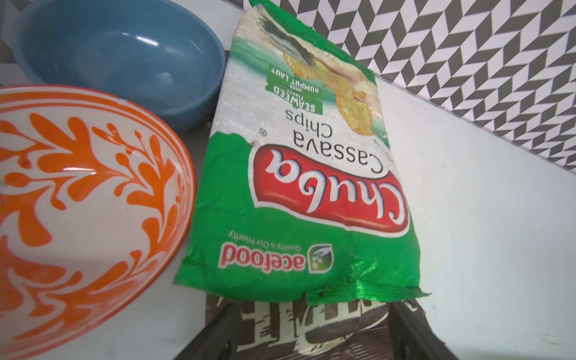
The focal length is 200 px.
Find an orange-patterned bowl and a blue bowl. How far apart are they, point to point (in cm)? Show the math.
Orange-patterned bowl: pixel (78, 202), depth ≈ 13.2 cm
Blue bowl: pixel (118, 56), depth ≈ 18.9 cm
Difference in the image plane ≈ 12.7 cm
Depth difference = 18.9 - 13.2 = 5.7 cm
Straight-line distance = √(difference in the image plane² + depth difference²) = √(12.7² + 5.7²) = 13.9 cm
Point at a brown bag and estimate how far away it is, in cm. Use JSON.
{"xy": [312, 324], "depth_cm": 13.1}
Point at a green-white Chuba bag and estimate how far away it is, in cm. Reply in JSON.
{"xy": [296, 193], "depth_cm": 13.7}
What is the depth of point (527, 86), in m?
0.311
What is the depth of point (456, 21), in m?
0.265
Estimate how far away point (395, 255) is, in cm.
15.3
